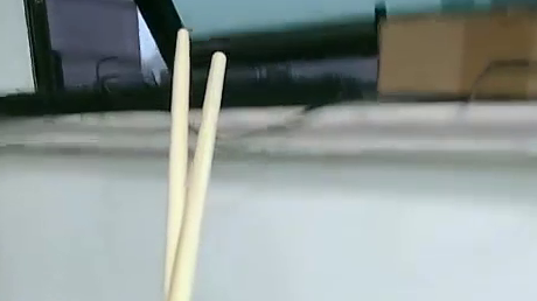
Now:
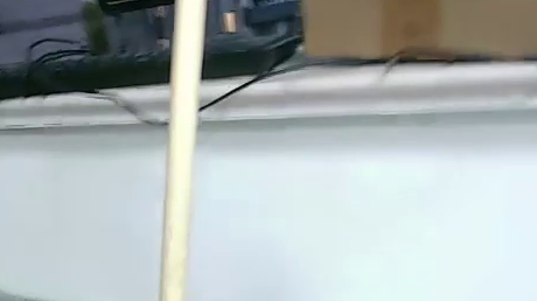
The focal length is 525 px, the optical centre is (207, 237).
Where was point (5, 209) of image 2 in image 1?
[44, 232]
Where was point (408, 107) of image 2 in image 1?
[487, 145]
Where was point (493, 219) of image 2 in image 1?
out of view
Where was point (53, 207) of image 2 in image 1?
[92, 233]
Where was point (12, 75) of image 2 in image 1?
[75, 93]
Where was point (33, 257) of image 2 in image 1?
[63, 285]
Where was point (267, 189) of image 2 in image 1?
[320, 230]
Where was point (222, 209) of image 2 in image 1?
[268, 248]
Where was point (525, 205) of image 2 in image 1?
out of view
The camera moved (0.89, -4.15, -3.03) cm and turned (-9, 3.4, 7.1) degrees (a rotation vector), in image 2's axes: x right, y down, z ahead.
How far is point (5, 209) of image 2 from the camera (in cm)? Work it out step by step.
In image 1: (44, 232)
Lens distortion: small
With the camera's turn undone = (44, 232) rotated by (9, -3.4, -7.1) degrees = (3, 171)
Shift in y = 171 − 209 = -38 px
Pixels from centre = 171 − 237 = -66 px
Depth = (focal length × move down − pixels from centre × move ahead) / shift = (525 × (-4.15) − (-66) × (-3.03)) / (-38) = (-2178.75 − 199.98) / (-38) = -2378.73 / (-38) = 62.6 cm
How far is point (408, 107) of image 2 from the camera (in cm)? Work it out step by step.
In image 1: (487, 145)
Lens distortion: small
With the camera's turn undone = (487, 145) rotated by (9, -3.4, -7.1) degrees = (441, 28)
Shift in y = 28 − 107 = -79 px
Pixels from centre = 28 − 237 = -209 px
Depth = (focal length × move down − pixels from centre × move ahead) / shift = (525 × (-4.15) − (-209) × (-3.03)) / (-79) = (-2178.75 − 633.27) / (-79) = -2812.02 / (-79) = 35.6 cm
